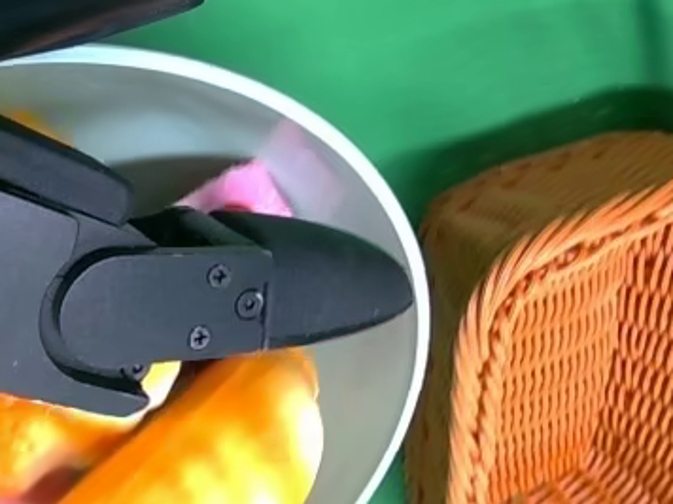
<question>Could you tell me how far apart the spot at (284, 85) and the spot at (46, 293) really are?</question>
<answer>roughly 16.5 cm</answer>
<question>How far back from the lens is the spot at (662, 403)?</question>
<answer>About 42.5 cm.</answer>
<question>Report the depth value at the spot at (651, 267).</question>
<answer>Around 38.9 cm.</answer>
